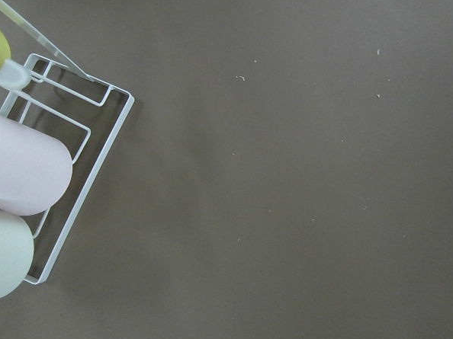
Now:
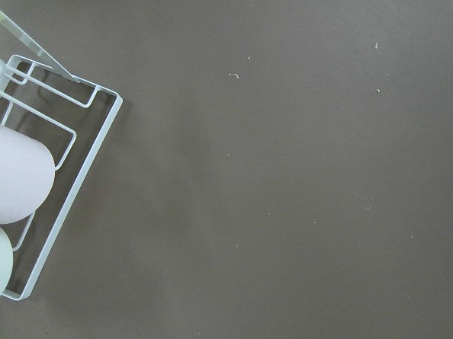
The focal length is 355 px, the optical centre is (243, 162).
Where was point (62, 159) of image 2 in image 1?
[77, 155]
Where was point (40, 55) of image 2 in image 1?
[56, 55]
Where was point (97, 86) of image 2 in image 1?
[110, 85]
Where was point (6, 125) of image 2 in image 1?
[24, 123]
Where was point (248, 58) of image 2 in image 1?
[255, 61]
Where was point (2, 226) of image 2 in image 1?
[22, 217]
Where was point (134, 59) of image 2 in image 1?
[145, 60]
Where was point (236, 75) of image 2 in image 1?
[242, 78]
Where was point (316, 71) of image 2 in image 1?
[319, 76]
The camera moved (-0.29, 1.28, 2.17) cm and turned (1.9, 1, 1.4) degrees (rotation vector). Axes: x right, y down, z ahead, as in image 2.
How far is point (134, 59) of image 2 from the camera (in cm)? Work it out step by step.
In image 1: (145, 60)
Lens distortion: small
Without the rotation = (145, 60) rotated by (-1.9, -1, -1.4) degrees = (137, 75)
Shift in y = 75 - 59 = 16 px
Pixels from centre = 75 - 162 = -87 px
Depth = (focal length × move down - pixels from centre × move ahead) / shift = (355 × 1.28 - (-87) × 2.17) / 16 = (454.4 - (-188.79)) / 16 = 643.19 / 16 = 40.2 cm
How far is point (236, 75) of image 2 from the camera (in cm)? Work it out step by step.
In image 1: (242, 78)
Lens distortion: small
Without the rotation = (242, 78) rotated by (-1.9, -1, -1.4) degrees = (234, 90)
Shift in y = 90 - 75 = 15 px
Pixels from centre = 90 - 162 = -72 px
Depth = (focal length × move down - pixels from centre × move ahead) / shift = (355 × 1.28 - (-72) × 2.17) / 15 = (454.4 - (-156.24)) / 15 = 610.64 / 15 = 40.7 cm
